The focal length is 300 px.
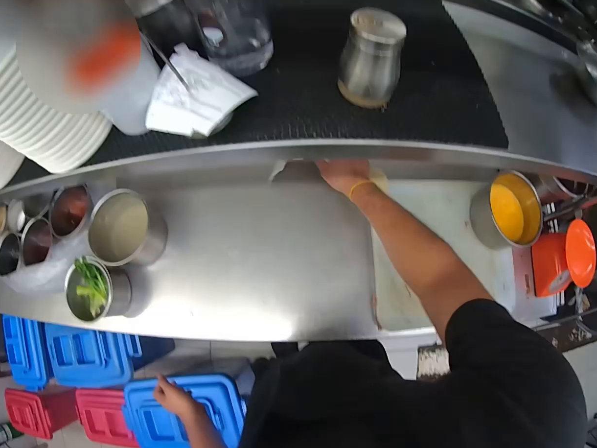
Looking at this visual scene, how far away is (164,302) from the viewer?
0.662 metres

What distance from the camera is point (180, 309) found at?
655 millimetres

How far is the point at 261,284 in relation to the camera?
2.190 ft

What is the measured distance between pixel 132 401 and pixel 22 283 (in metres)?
0.576

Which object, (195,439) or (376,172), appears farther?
(376,172)

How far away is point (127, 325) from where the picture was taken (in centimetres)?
63.6

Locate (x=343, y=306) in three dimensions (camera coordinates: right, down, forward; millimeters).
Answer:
(104, 180, 649)

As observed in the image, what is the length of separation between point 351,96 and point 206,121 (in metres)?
0.148

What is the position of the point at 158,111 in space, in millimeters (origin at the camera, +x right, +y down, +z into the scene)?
(-132, -113, 256)

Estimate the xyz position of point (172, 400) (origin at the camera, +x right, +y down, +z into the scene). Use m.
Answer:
(-0.260, 0.370, 0.514)

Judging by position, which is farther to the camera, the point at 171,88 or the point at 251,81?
the point at 251,81

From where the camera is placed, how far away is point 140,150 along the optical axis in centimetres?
29.3

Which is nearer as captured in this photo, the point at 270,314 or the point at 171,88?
the point at 171,88

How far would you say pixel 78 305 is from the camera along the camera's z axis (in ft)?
1.922

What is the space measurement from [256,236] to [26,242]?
673mm

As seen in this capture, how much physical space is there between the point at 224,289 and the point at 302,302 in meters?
0.181

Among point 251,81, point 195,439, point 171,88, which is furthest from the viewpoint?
point 195,439

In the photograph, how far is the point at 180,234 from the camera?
703 millimetres

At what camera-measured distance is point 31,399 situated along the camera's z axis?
35.56 inches

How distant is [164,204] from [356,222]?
0.476m

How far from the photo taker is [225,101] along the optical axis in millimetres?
248

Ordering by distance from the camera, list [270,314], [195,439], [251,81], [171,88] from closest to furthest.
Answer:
[171,88] → [251,81] → [195,439] → [270,314]

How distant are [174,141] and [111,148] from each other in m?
0.085
